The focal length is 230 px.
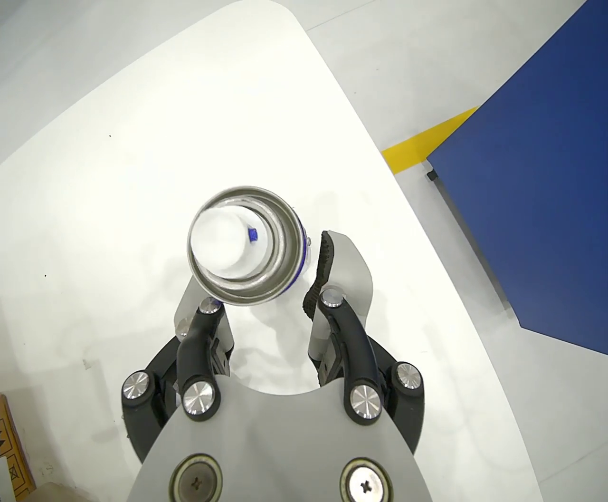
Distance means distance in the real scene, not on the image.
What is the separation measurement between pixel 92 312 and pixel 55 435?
0.13 metres

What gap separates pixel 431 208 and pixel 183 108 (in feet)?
3.02

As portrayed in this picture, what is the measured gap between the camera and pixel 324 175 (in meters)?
0.17

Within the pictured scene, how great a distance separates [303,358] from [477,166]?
2.398 ft

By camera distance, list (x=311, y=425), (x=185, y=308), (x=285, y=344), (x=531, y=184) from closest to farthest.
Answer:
(x=311, y=425)
(x=185, y=308)
(x=285, y=344)
(x=531, y=184)

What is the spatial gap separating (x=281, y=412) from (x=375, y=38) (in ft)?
4.37

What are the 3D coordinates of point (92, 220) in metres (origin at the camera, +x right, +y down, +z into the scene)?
(-0.172, -0.020, 0.191)

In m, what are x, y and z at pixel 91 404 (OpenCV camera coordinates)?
(-0.170, 0.136, 0.181)

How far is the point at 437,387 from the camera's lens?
15.3 cm

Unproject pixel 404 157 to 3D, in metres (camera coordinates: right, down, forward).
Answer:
(0.445, -0.345, 0.888)

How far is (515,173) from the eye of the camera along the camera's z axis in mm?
490

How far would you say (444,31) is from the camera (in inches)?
35.69

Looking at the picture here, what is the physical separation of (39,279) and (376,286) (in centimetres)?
29.0

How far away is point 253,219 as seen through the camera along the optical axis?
8.3cm

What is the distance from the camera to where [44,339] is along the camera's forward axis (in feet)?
0.62

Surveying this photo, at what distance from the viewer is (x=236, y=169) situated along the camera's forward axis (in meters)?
0.18

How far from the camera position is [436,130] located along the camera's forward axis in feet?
2.90

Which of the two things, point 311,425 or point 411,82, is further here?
point 411,82

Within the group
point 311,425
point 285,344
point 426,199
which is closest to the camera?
point 311,425

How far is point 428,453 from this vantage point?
0.15 meters

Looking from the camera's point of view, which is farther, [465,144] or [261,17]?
[465,144]

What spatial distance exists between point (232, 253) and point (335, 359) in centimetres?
4.9

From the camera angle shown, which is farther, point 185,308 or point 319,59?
point 319,59
